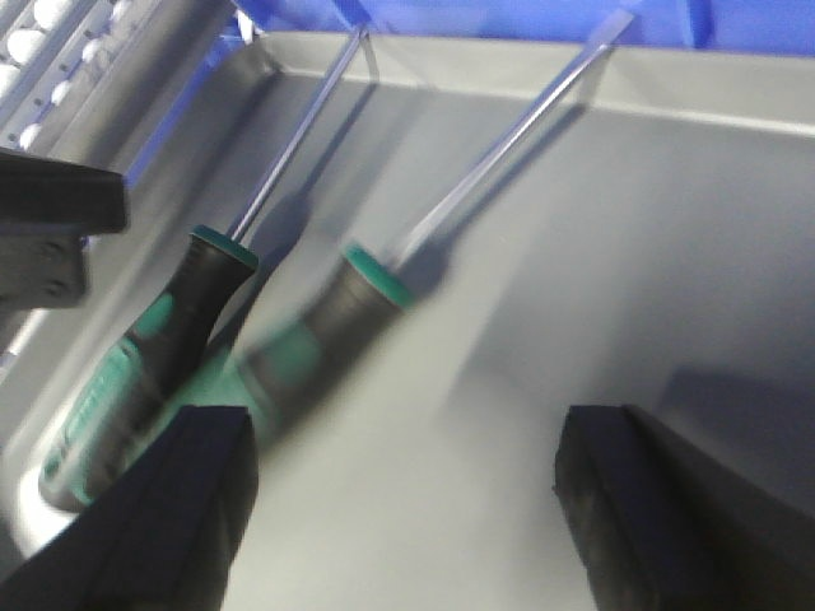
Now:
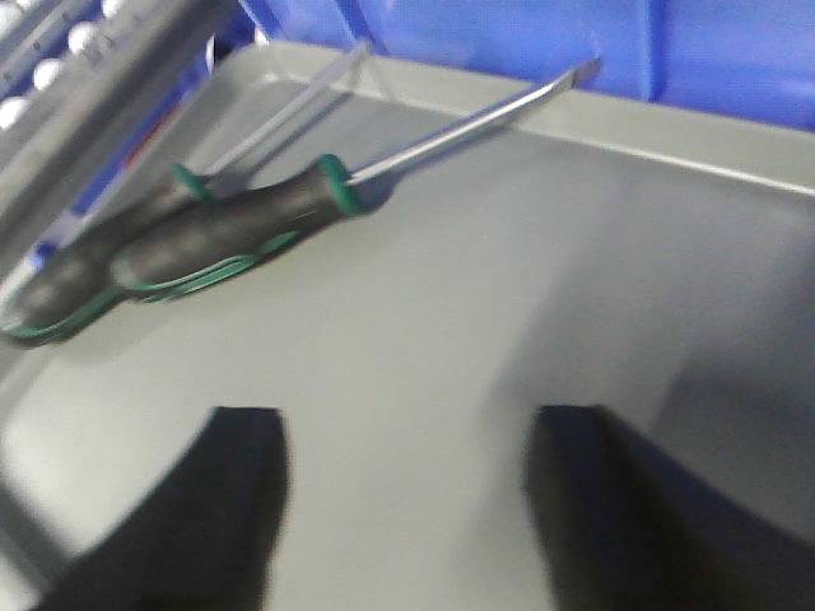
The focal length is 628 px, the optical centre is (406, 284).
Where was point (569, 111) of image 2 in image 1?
[602, 74]
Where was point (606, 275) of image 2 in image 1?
[658, 281]
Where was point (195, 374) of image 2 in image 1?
hidden
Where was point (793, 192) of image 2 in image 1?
out of view
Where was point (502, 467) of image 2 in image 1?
[534, 537]
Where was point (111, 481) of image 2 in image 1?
hidden
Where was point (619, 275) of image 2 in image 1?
[675, 280]
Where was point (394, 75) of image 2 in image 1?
[397, 55]
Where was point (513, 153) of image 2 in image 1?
[538, 133]
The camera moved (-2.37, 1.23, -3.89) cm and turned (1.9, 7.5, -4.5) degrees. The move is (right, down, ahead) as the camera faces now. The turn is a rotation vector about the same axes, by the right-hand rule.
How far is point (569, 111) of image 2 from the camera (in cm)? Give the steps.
Match in image 1: (602, 74)
Lens distortion: small
Without the rotation = (602, 74) rotated by (-1.9, -7.5, 4.5) degrees = (528, 115)
Shift in x = 528 - 569 = -41 px
Pixels from centre = 528 - 406 = 122 px
Depth = (focal length * move right - pixels from centre * move ahead) / shift = (628 * (-2.37) - 122 * (-3.89)) / (-41) = (-1488.36 - (-474.58)) / (-41) = -1013.78 / (-41) = 24.7 cm
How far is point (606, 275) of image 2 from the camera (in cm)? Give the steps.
Match in image 1: (658, 281)
Lens distortion: small
Without the rotation = (658, 281) rotated by (-1.9, -7.5, 4.5) degrees = (566, 317)
Shift in y = 317 - 275 = 42 px
Pixels from centre = 317 - 284 = 33 px
Depth = (focal length * move down - pixels from centre * move ahead) / shift = (628 * 1.23 - 33 * (-3.89)) / 42 = (772.44 - (-128.37)) / 42 = 900.81 / 42 = 21.4 cm
